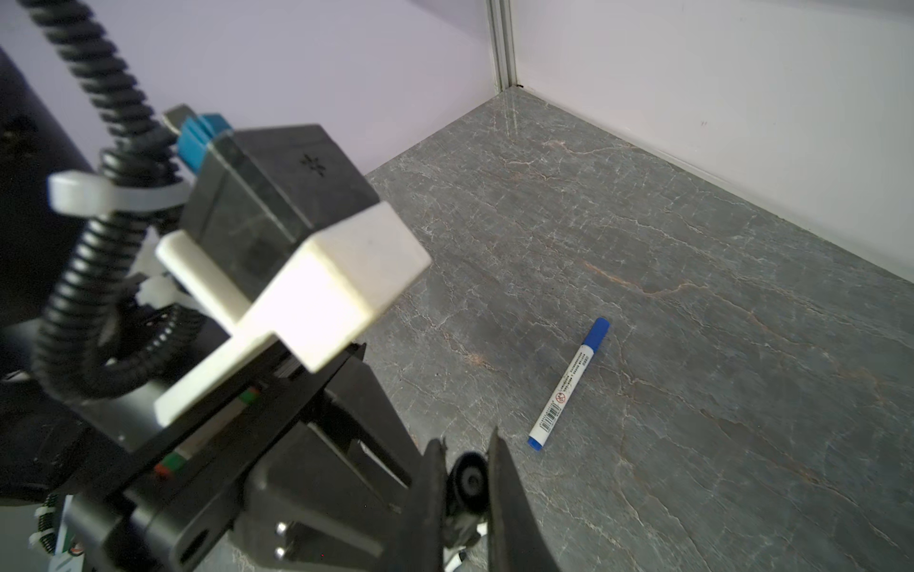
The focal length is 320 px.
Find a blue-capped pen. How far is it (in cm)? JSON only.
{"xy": [553, 408], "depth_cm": 29.1}
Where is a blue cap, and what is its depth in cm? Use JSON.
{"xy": [601, 326], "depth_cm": 32.6}
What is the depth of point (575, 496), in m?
0.264
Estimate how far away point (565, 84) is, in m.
0.565
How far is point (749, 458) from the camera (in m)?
0.251
